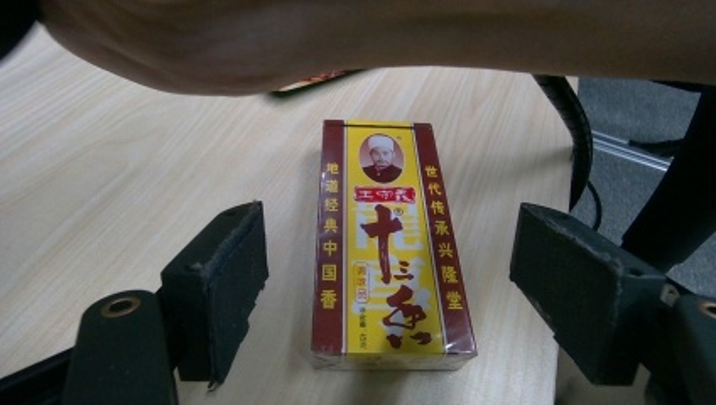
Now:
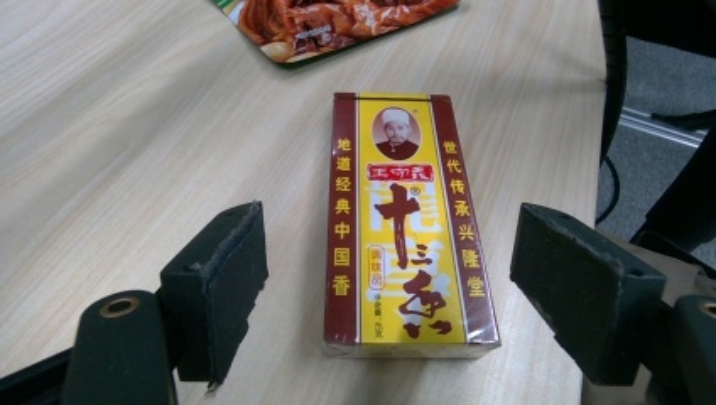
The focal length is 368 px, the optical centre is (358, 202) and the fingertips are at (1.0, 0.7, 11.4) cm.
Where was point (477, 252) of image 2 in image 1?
[455, 268]
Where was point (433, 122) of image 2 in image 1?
[415, 148]
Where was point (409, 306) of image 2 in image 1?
[392, 318]
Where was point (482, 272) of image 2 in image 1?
[460, 287]
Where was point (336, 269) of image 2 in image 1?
[324, 283]
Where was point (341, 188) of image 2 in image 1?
[330, 208]
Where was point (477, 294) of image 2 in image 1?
[455, 307]
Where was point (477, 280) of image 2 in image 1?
[455, 295]
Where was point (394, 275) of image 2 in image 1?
[378, 289]
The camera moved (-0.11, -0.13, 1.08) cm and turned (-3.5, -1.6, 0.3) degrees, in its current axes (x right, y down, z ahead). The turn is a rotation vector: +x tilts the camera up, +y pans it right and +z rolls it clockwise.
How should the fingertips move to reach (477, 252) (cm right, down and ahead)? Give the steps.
In image 1: (455, 268)
Lens distortion: small
Without the rotation = (455, 268) rotated by (3.5, 1.6, -0.3) degrees = (465, 245)
Disparity in x = 465 − 477 = -12 px
Pixels from centre = 465 − 358 = 107 px
Depth = (focal length × move right − pixels from centre × move ahead) / disparity = (368 × (-0.11) − 107 × 1.08) / (-12) = (-40.48 − 115.56) / (-12) = -156.04 / (-12) = 13.0 cm
Right of the camera = (x − centre x) × depth / focal length = (477 − 358) × 13.0 / 368 = 4.2 cm
Down from the camera = (y − centre y) × depth / focal length = (252 − 202) × 13.0 / 368 = 1.8 cm
From the fingertips = (right, down, depth) − fingertips = (4.2, 1.8, 13.0) − (1.0, 0.7, 11.4) = (3.2, 1.1, 1.6) cm
Would the fingertips close on that exact spot? maybe
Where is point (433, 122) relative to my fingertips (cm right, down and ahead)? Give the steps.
In image 1: (415, 148)
Lens distortion: small
Without the rotation = (415, 148) rotated by (3.5, 1.6, -0.3) degrees = (426, 124)
Disparity in x = 426 − 433 = -7 px, too small to triangulate
Depth ≈ 17.1 cm
Right of the camera = (x − centre x) × depth / focal length = (433 − 358) × 17.1 / 368 = 3.5 cm
Down from the camera = (y − centre y) × depth / focal length = (122 − 202) × 17.1 / 368 = -3.7 cm
From the fingertips = (right, down, depth) − fingertips = (3.5, -3.7, 17.1) − (1.0, 0.7, 11.4) = (2.5, -4.4, 5.7) cm
Would the fingertips close on that exact spot? no
